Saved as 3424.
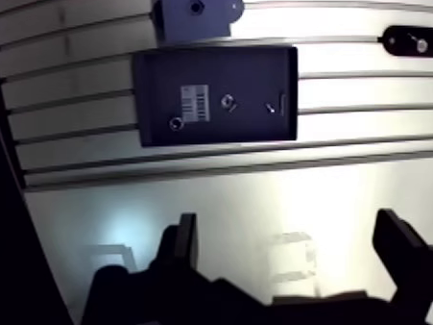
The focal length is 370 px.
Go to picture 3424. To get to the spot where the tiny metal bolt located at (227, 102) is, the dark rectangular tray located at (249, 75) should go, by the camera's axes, 0.030 metres to the left, 0.034 metres down and 0.014 metres forward.
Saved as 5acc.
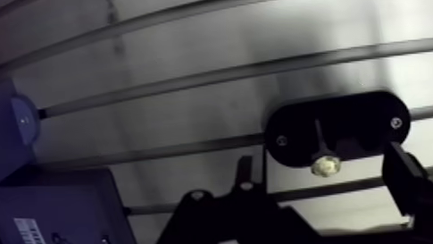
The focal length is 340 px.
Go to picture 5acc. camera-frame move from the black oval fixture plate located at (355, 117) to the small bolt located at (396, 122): 0.029 metres to the right, 0.003 metres down and 0.004 metres back
